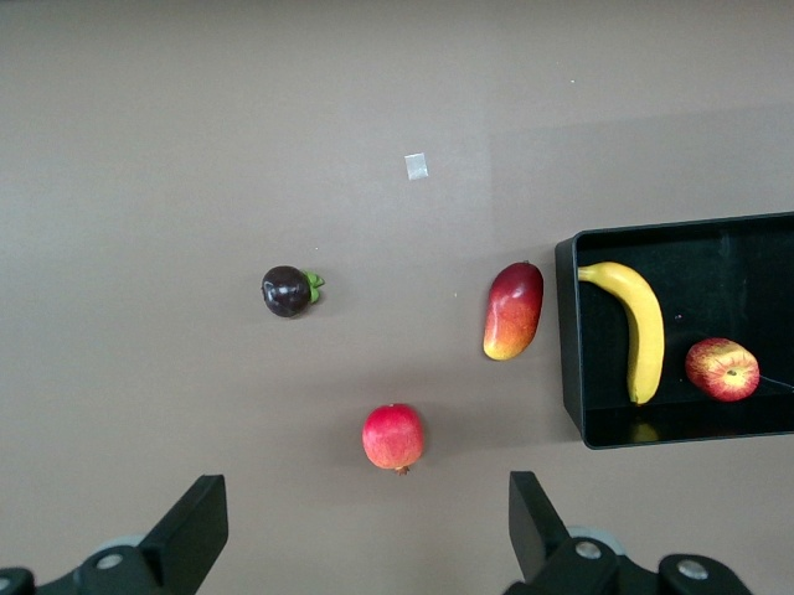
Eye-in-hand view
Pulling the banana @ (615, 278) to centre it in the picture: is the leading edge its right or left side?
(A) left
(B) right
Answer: (A) left
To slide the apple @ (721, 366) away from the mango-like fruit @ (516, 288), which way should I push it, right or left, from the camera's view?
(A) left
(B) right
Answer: (B) right
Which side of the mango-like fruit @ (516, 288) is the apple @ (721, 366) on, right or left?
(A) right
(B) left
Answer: (A) right
